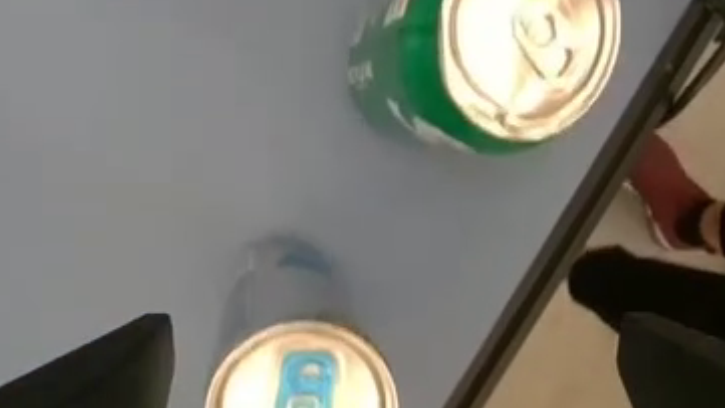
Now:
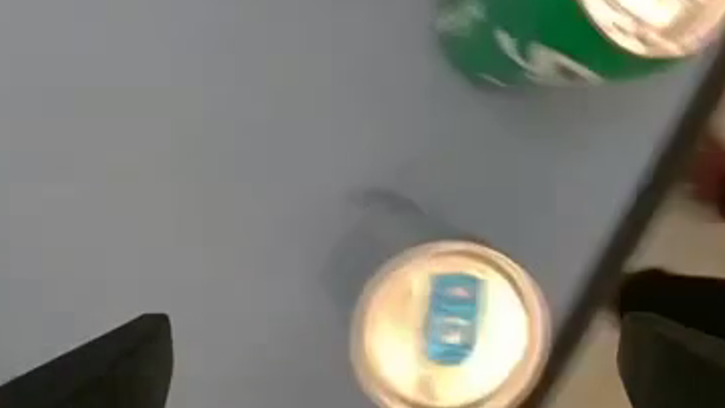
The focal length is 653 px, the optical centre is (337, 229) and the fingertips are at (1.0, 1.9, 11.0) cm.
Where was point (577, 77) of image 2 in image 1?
[453, 147]
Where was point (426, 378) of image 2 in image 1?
out of view
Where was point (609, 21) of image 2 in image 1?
[472, 105]
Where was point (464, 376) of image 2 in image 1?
out of view
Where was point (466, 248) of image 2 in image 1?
[321, 327]
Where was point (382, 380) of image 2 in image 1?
out of view
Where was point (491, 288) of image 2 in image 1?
[346, 368]
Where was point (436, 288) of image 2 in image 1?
[291, 366]
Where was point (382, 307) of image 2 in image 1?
[237, 380]
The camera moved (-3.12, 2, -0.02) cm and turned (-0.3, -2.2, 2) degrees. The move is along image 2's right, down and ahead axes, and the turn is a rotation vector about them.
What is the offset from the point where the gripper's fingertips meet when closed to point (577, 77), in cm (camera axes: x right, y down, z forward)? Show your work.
In image 1: (453, 147)
Lens distortion: small
Without the rotation = (453, 147) rotated by (0.3, 2.2, -2) degrees = (476, 138)
Parallax in x = 476 - 577 = -101 px
Pixels from centre = 476 - 337 = 139 px
Depth = (focal length · move right - pixels from centre · move ahead) / parallax = (653 · (-3.12) - 139 · (-0.02)) / (-101) = (-2037.36 - (-2.78)) / (-101) = -2034.58 / (-101) = 20.1 cm
Right of the camera = (x - centre x) · depth / focal length = (577 - 337) · 20.1 / 653 = 7.4 cm
Down from the camera = (y - centre y) · depth / focal length = (77 - 229) · 20.1 / 653 = -4.7 cm
From the fingertips = (right, down, depth) - fingertips = (7.4, -4.7, 20.1) - (1.0, 1.9, 11.0) = (6.4, -6.6, 9.1) cm
If I closed now, would that point be between the fingertips? no
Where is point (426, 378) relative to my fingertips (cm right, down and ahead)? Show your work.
In image 1: out of view, so can't triangulate
Depth ≈ 17.8 cm
Right of the camera = (x - centre x) · depth / focal length = (426 - 337) · 17.8 / 653 = 2.4 cm
Down from the camera = (y - centre y) · depth / focal length = (378 - 229) · 17.8 / 653 = 4.1 cm
From the fingertips = (right, down, depth) - fingertips = (2.4, 4.1, 17.8) - (1.0, 1.9, 11.0) = (1.4, 2.2, 6.8) cm
If I closed now, would that point be between the fingertips? no
